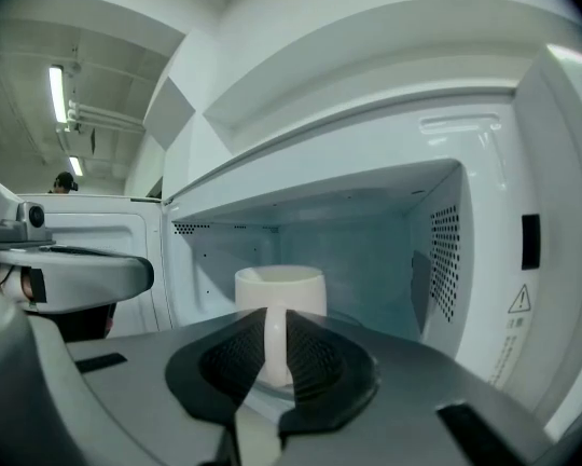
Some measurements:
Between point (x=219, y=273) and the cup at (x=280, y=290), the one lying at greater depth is point (x=219, y=273).
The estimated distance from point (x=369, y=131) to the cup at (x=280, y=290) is 4.3 inches.
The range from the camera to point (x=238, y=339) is 3.0 inches.
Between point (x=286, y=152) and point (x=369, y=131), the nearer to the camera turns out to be point (x=369, y=131).
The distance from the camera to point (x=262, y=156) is 3.9 inches.
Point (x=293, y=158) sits 3.4 inches from the camera.
